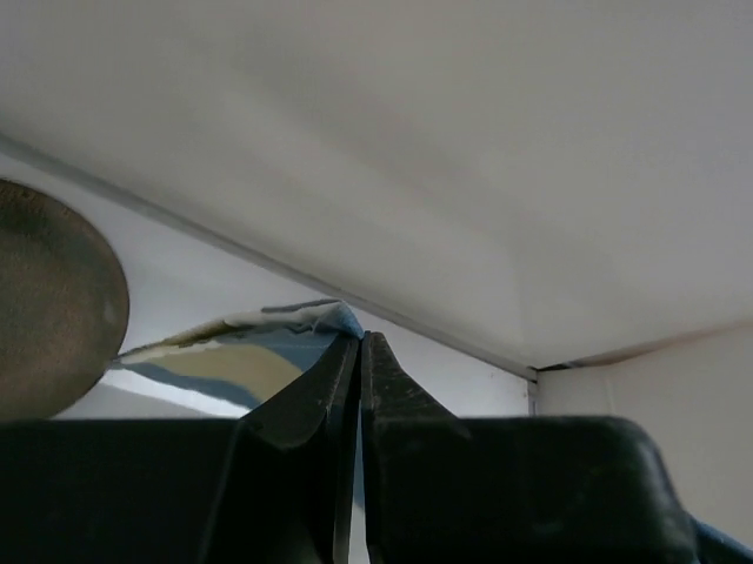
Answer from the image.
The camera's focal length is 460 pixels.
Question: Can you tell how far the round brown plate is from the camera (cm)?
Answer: 44 centimetres

